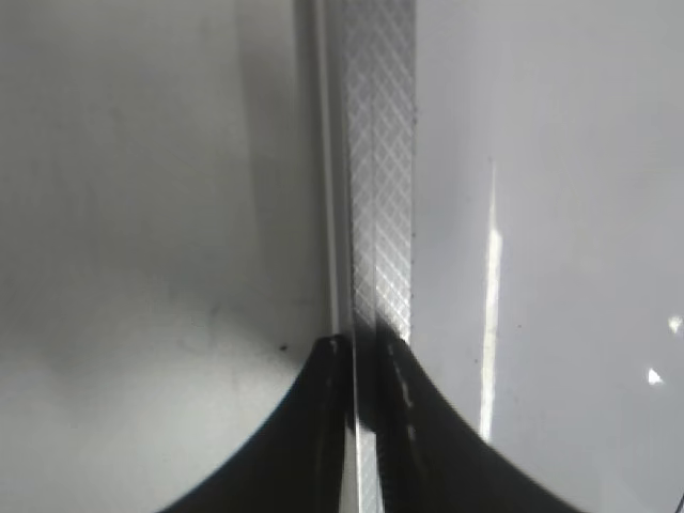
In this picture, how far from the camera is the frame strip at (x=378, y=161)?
0.103 meters
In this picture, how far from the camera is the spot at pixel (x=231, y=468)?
0.071 meters
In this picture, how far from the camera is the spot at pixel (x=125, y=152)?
0.095 meters
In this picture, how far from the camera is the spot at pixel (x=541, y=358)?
0.140 meters
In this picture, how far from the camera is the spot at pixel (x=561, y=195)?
0.125 meters
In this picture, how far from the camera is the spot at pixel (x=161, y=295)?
0.104 meters
